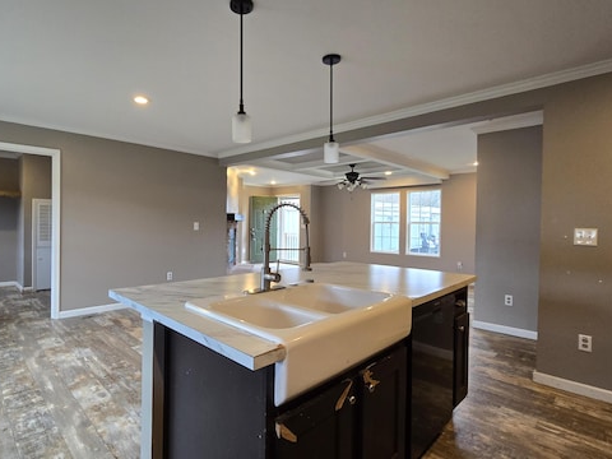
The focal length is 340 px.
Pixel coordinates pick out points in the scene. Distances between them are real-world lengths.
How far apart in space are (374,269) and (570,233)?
1433 millimetres

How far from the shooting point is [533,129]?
3.81m

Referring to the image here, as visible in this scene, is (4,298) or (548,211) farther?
(4,298)

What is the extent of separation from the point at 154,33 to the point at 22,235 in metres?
5.57

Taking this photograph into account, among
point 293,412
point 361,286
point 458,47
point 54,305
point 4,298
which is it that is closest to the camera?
point 293,412

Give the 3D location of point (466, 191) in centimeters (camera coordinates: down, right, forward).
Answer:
(-76, 321, 728)

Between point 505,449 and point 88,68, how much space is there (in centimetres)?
363

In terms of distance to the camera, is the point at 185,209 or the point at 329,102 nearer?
the point at 329,102

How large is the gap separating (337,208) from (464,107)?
6.13m

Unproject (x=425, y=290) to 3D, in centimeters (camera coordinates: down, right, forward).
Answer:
(32, 61, 184)

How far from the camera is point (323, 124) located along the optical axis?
387cm

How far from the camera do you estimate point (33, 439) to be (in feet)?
5.65

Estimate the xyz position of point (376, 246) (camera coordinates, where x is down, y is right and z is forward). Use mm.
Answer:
(427, 1689, 8538)

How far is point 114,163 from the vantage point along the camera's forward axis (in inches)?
167

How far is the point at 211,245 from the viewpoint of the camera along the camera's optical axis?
548 cm

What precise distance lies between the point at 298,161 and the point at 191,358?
16.9 ft

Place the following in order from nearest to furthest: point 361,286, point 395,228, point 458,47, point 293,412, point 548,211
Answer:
1. point 293,412
2. point 361,286
3. point 458,47
4. point 548,211
5. point 395,228

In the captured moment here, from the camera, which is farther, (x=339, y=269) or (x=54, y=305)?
(x=54, y=305)

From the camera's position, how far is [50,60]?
86.6 inches

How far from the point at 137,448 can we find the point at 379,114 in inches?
133

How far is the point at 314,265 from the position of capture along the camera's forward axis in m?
2.62

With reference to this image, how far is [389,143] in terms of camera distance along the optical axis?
4857 mm

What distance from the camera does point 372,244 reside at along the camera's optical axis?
8.58m
